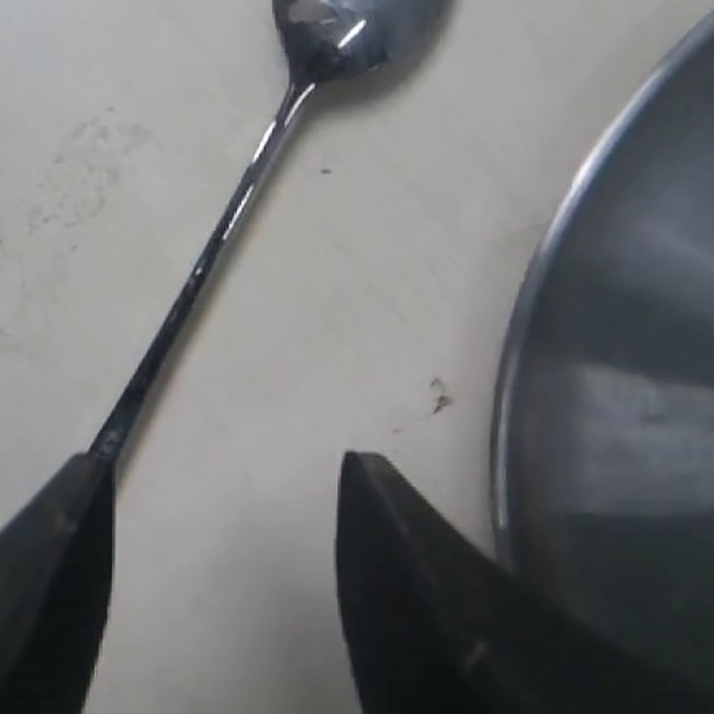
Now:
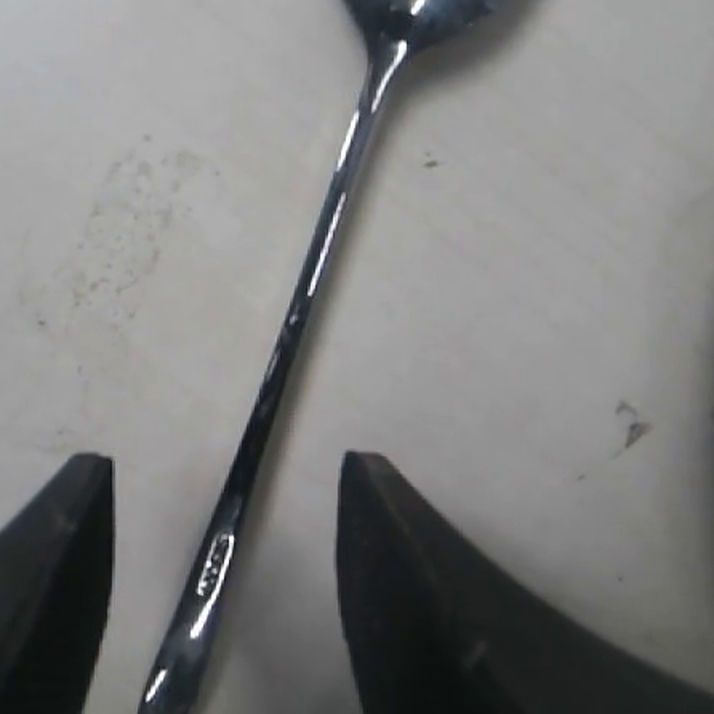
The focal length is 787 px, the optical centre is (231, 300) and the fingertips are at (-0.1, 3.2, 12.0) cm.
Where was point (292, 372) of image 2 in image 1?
[190, 315]
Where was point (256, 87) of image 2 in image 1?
[202, 87]
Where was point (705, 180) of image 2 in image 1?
[523, 221]
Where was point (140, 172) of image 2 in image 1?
[100, 135]
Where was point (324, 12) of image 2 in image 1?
[263, 39]
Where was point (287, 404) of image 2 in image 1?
[182, 340]
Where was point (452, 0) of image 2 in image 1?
[362, 48]
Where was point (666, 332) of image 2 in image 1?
[476, 330]
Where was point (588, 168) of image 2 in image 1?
[441, 197]
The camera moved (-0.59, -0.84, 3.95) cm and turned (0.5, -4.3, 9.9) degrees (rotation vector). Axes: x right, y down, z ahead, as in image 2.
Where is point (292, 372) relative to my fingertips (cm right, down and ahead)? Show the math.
In image 1: (190, 315)
Lens distortion: small
Without the rotation = (190, 315) rotated by (-0.5, 4.3, -9.9) degrees = (253, 324)
Shift in y = 324 − 372 = -48 px
Pixels from centre = 324 − 300 = 24 px
Depth = (focal length × move down − pixels from centre × move ahead) / shift = (787 × (-0.84) − 24 × 3.95) / (-48) = (-661.08 − 94.8) / (-48) = -755.88 / (-48) = 15.7 cm
Right of the camera = (x − centre x) × depth / focal length = (292 − 231) × 15.7 / 787 = 1.2 cm
Down from the camera = (y − centre y) × depth / focal length = (372 − 300) × 15.7 / 787 = 1.4 cm
From the fingertips = (right, down, depth) − fingertips = (1.2, 1.4, 15.7) − (-0.1, 3.2, 12.0) = (1.3, -1.8, 3.7) cm
Would the fingertips close on that exact spot? no
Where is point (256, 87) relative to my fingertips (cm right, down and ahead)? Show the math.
In image 1: (202, 87)
Lens distortion: small
Without the rotation = (202, 87) rotated by (-0.5, 4.3, -9.9) degrees = (225, 98)
Shift in x = 225 − 256 = -31 px
Pixels from centre = 225 − 231 = -6 px
Depth = (focal length × move right − pixels from centre × move ahead) / shift = (787 × (-0.59) − (-6) × 3.95) / (-31) = (-464.33 − (-23.7)) / (-31) = -440.63 / (-31) = 14.2 cm
Right of the camera = (x − centre x) × depth / focal length = (256 − 231) × 14.2 / 787 = 0.5 cm
Down from the camera = (y − centre y) × depth / focal length = (87 − 300) × 14.2 / 787 = -3.8 cm
From the fingertips = (right, down, depth) − fingertips = (0.5, -3.8, 14.2) − (-0.1, 3.2, 12.0) = (0.6, -7.0, 2.2) cm
Would the fingertips close on that exact spot? no
